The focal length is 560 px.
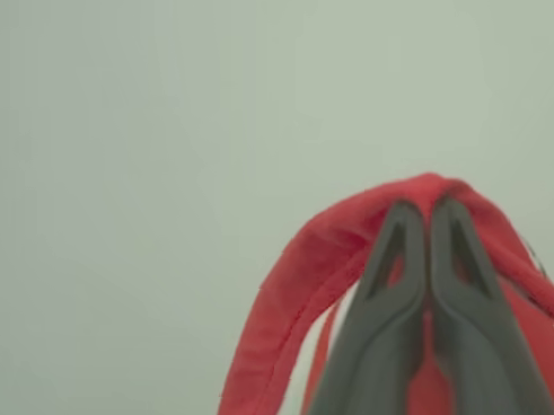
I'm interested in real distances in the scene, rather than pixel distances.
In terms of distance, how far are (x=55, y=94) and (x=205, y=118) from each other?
9.9cm

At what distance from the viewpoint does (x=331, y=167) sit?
457mm

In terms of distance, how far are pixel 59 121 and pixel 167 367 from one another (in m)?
0.199

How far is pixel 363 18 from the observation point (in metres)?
0.436

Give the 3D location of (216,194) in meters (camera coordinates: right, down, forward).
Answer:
(-0.044, -0.010, 0.450)

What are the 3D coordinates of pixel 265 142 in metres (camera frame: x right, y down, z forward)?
(-0.009, -0.050, 0.448)

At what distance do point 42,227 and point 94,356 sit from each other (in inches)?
4.02

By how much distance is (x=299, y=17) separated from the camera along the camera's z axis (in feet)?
1.413

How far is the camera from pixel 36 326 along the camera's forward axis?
1.484 ft

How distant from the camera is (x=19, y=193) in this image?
1.425 ft

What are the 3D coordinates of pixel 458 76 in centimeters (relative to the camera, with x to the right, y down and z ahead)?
(15.5, -11.3, 45.5)

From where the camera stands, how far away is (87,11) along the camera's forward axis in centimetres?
41.5

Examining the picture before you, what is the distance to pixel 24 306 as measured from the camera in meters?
0.449

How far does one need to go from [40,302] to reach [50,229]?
5.3 cm

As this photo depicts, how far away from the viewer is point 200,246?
45.7 cm

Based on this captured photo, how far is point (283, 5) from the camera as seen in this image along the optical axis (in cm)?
42.7

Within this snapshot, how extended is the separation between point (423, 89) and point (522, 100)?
0.101m

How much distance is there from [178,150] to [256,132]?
0.057 m
